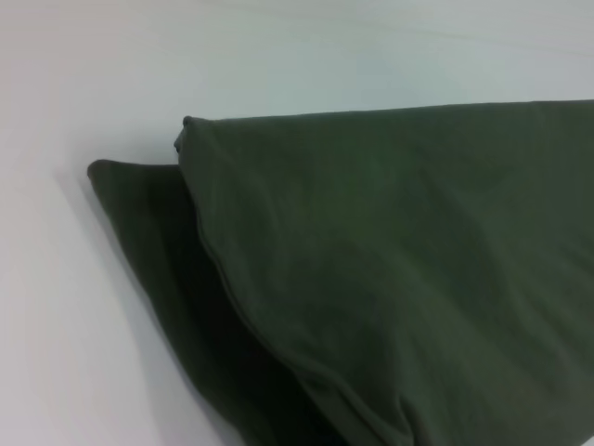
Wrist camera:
The point at 33,25 lies at roughly 298 millimeters from the camera.
The camera is separated from the point at 509,21 by 602 millimeters.
The depth at the point at 88,108 is 278 millimeters.
The point at 25,50 lies at roughly 284 millimeters from the camera.
Measured from the camera, the point at 441,97 is 436 millimeters away.
Of the point at 412,102 and the point at 21,102, the more distant from the viewpoint is the point at 412,102.
